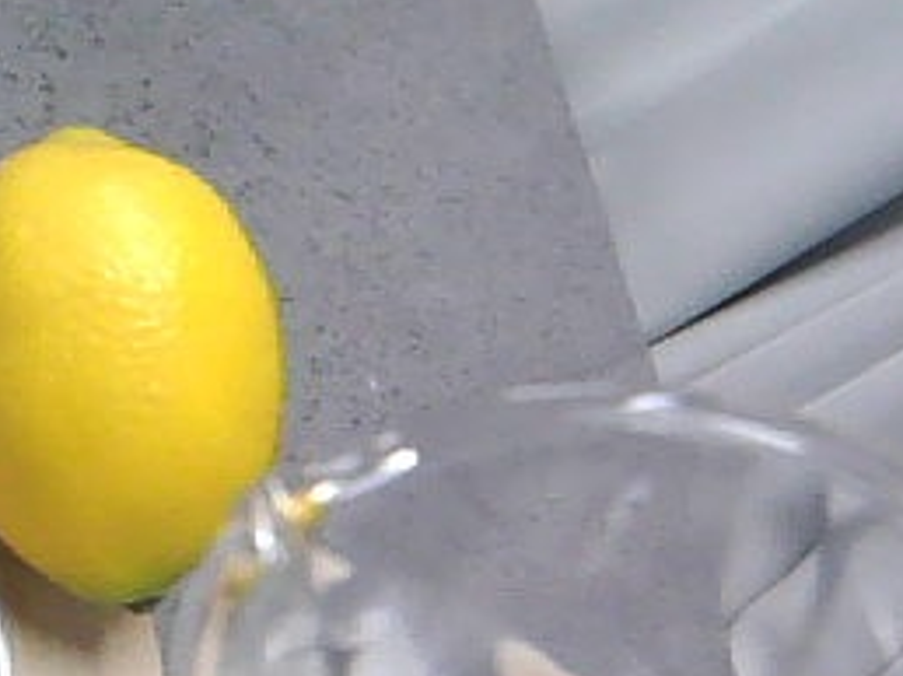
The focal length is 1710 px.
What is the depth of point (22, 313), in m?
0.297
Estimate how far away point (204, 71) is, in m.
0.495
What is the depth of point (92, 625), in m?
0.342
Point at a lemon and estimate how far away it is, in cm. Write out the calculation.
Location: (106, 439)
Edge pixels: (97, 597), (124, 142)
Apparent span = sqrt((124 - 97)^2 + (597 - 142)^2) = 456 px
Real span ≈ 8.4 cm
Depth = focal length * real span / apparent span = 1710 * 8.4 / 456 = 31.5 cm
